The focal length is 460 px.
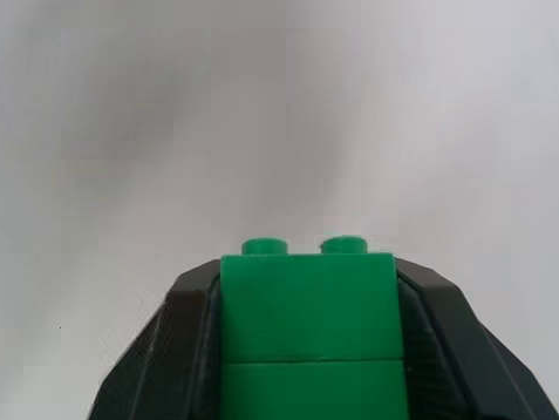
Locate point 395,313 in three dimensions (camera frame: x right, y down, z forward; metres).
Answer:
(0.019, 0.017, 0.076)

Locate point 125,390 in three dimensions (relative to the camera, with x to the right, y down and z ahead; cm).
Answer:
(-2.0, 2.4, 5.9)

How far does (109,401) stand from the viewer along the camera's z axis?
5.9 cm

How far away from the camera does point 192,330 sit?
0.214 feet

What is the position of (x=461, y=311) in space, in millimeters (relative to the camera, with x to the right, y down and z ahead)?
(27, 15, 68)

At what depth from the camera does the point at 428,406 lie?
0.064 meters

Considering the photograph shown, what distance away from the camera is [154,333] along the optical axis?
0.216 feet

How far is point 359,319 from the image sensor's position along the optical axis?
7.5 centimetres

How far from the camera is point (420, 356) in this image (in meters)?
0.068

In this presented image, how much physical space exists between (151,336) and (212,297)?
0.038 feet

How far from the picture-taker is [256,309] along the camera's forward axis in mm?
76

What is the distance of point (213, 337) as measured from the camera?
6.8 centimetres

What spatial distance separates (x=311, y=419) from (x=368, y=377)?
0.011 metres

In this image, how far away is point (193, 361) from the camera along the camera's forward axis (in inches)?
2.36

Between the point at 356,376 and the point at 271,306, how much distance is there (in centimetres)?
1.8

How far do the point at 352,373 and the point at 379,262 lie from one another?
0.019 m
